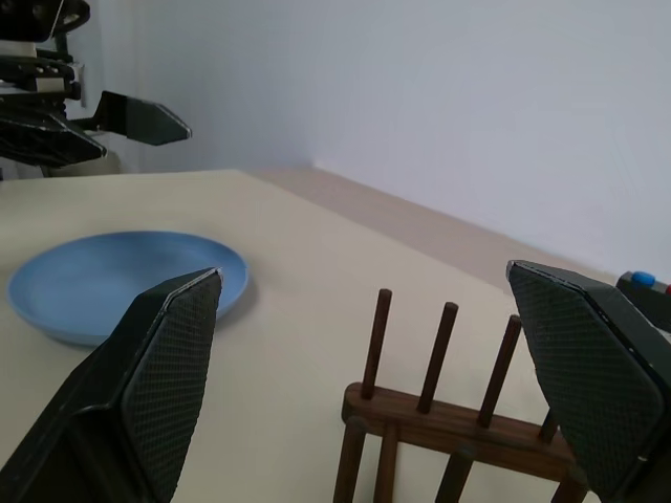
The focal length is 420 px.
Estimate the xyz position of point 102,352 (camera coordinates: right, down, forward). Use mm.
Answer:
(-36, 16, 64)

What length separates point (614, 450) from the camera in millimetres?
65

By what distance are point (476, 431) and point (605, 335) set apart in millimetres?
226

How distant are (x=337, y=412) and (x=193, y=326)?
21.8 cm

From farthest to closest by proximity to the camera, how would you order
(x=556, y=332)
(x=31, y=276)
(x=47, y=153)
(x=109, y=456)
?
(x=31, y=276), (x=47, y=153), (x=556, y=332), (x=109, y=456)

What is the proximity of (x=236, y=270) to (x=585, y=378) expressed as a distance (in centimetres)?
37.8

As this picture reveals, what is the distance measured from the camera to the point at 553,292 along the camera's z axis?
3.28 inches

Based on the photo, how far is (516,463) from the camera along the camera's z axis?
25.2 cm

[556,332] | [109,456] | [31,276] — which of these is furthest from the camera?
[31,276]

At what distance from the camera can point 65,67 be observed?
0.255 metres

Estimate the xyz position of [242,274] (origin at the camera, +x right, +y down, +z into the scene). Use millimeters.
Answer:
(-87, 23, 411)

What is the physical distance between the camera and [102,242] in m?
0.432

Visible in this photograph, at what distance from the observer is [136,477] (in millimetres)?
62

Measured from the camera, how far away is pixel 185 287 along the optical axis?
8.1 centimetres

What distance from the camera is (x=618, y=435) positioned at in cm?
6.5

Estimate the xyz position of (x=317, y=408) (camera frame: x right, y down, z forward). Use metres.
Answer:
(-0.009, 0.106, 0.278)

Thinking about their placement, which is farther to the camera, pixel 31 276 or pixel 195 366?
pixel 31 276

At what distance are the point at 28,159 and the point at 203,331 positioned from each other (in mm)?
201

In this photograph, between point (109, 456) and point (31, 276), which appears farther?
point (31, 276)

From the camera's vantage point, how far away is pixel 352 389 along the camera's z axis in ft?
0.946

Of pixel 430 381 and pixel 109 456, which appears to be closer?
pixel 109 456

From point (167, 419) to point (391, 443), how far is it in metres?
0.218
